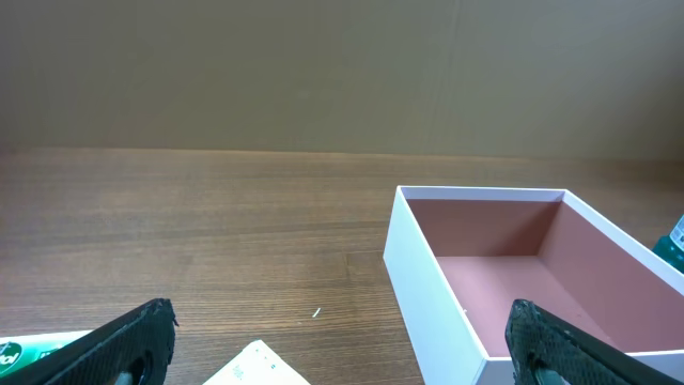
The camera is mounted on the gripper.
Seen from the camera, to align the gripper with the green packet at (25, 349), should I move the green packet at (25, 349) left or right? -> right
If the robot's leftward approach in the camera view was meant to end in line with the green packet at (25, 349), which error did it make, stopped short or overshot? -> stopped short
